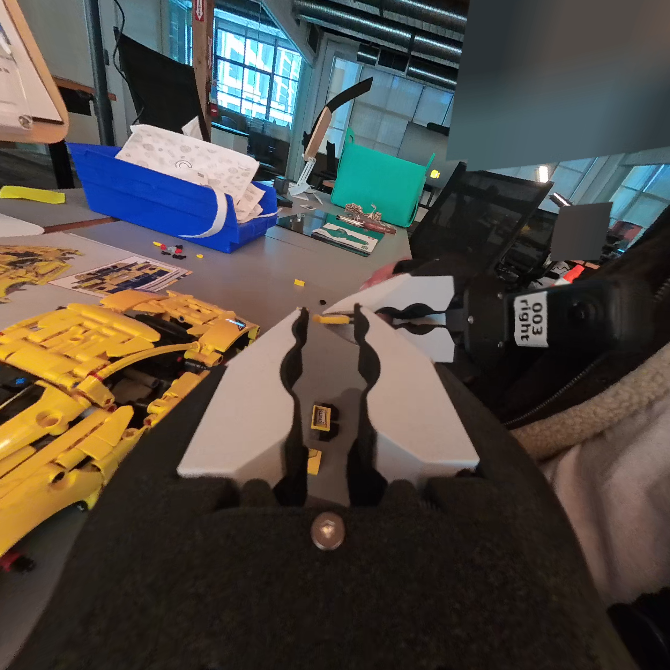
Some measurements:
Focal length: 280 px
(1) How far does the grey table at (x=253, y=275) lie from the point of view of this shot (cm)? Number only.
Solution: 46.1
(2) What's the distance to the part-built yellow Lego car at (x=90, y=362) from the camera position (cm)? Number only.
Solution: 15.6
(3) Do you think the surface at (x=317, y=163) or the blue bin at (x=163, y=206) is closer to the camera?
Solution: blue bin at (x=163, y=206)
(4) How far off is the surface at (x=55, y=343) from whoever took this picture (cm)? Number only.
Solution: 16.2
